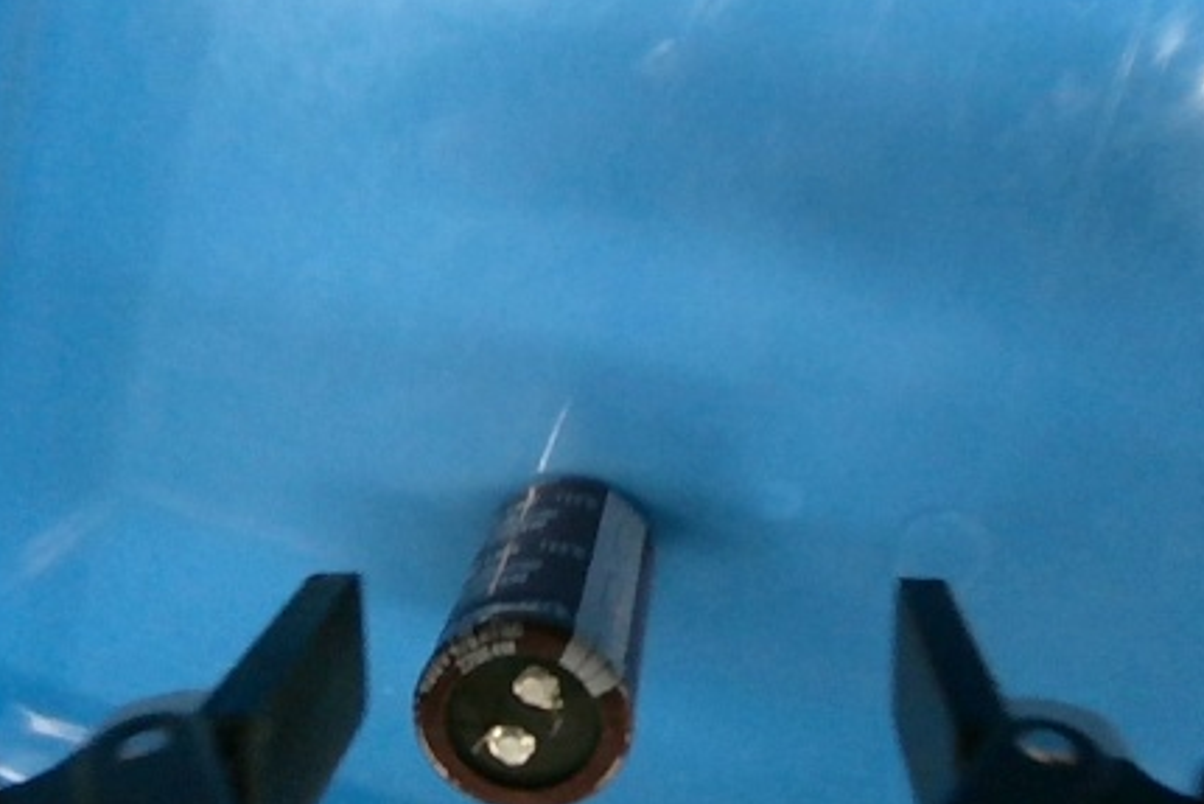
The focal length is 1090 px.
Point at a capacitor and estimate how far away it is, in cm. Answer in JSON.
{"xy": [530, 640], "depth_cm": 14.5}
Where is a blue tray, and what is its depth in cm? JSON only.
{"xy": [771, 121], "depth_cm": 17.3}
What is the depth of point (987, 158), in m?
0.173
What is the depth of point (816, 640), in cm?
19.4
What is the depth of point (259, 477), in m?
0.189
